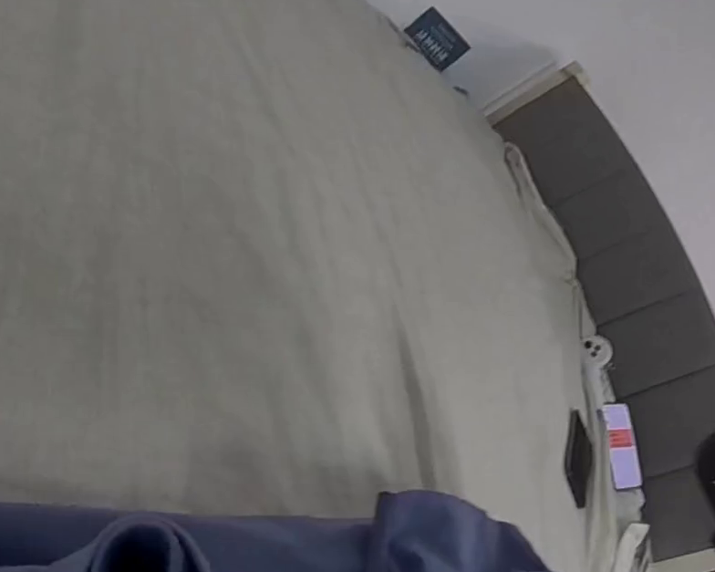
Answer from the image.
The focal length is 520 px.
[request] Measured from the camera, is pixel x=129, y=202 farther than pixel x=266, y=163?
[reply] no
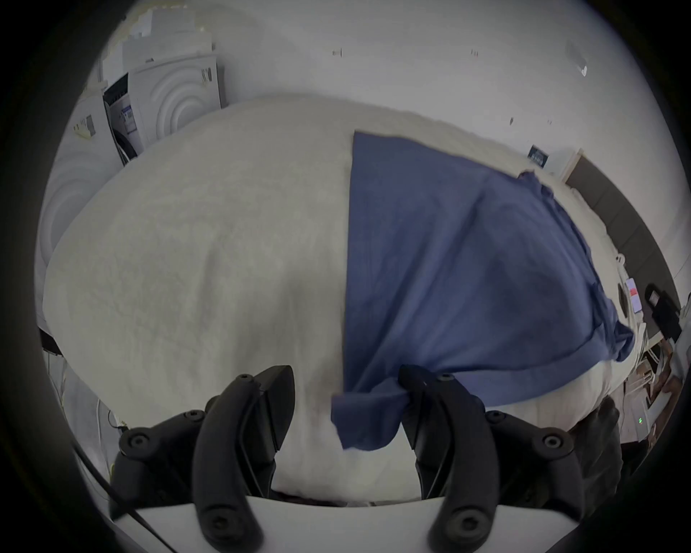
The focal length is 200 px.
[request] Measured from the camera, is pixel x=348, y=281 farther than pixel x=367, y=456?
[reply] yes
